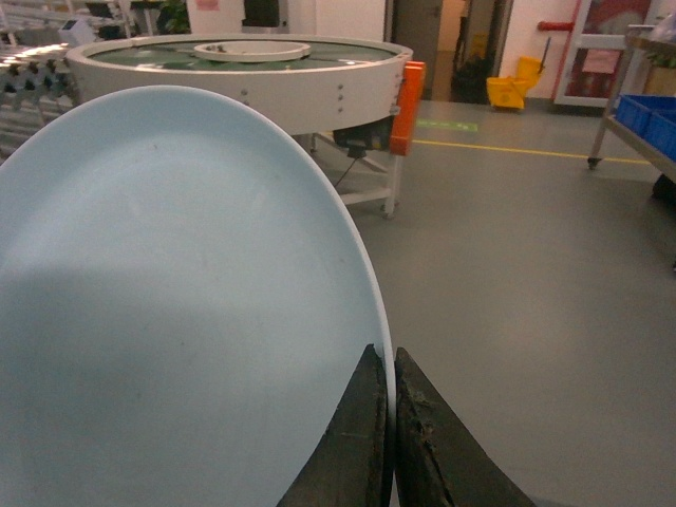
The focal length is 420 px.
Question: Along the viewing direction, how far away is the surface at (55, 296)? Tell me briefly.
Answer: The depth is 5.9 in.

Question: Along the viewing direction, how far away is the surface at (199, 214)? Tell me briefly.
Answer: The depth is 5.4 in.

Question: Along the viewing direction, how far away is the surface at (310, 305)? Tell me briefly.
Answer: The depth is 4.6 in.

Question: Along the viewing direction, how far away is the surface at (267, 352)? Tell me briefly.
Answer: The depth is 4.7 in.

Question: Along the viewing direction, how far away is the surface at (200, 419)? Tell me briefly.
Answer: The depth is 4.9 in.

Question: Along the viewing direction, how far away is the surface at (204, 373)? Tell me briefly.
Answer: The depth is 4.9 in.

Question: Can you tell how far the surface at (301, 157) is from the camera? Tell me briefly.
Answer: The surface at (301, 157) sits about 4.4 in away.

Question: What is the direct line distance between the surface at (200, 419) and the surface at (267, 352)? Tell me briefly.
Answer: Around 1.2 in.

